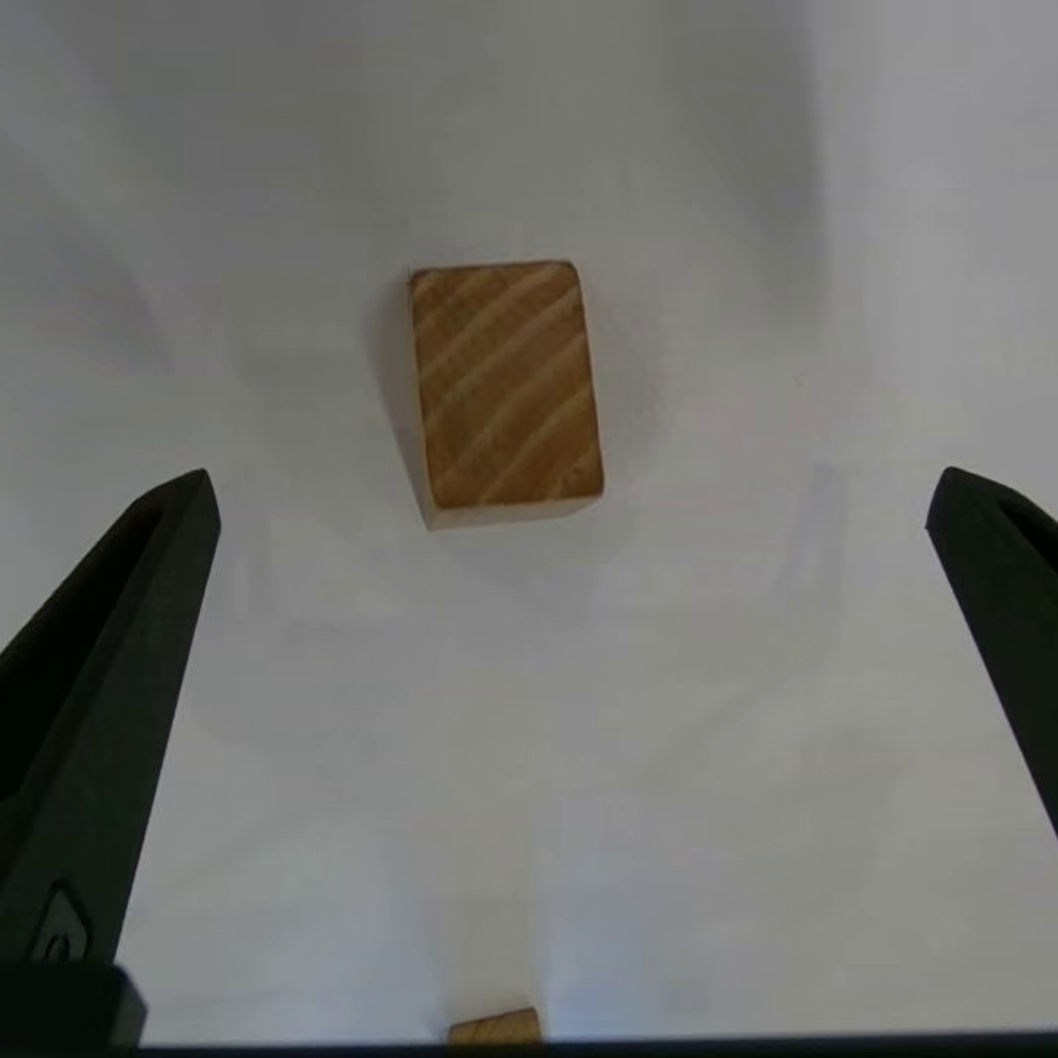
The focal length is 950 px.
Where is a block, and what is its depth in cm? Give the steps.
Pixel: (500, 332)
Endpoints: (496, 264), (517, 518)
Apparent span = √((517 - 496)² + (518 - 264)²) = 255 px
True span ≈ 3.6 cm
Distance from the camera = focal length · true span / apparent span = 950 · 3.6 / 255 = 13.4 cm
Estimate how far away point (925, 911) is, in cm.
31.6
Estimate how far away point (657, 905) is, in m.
0.280
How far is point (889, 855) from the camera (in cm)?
28.5
